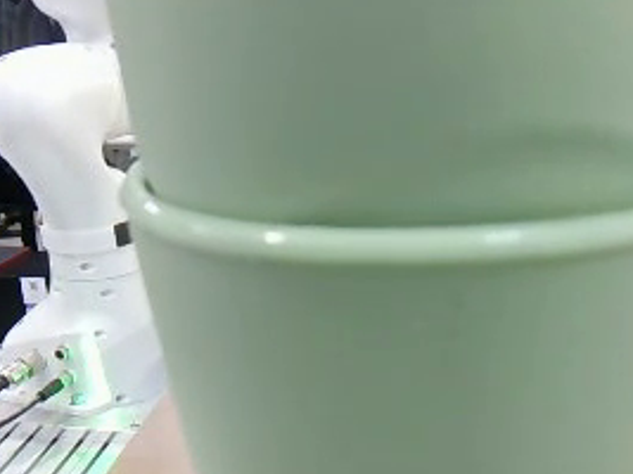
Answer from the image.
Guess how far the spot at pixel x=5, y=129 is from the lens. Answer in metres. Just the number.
0.816
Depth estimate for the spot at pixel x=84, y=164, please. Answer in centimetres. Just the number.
85.8
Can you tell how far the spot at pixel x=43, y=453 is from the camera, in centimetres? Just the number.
85.4
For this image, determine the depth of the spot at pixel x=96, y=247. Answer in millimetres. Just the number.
912
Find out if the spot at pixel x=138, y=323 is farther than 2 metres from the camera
No.
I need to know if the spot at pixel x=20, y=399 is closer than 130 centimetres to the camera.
Yes.
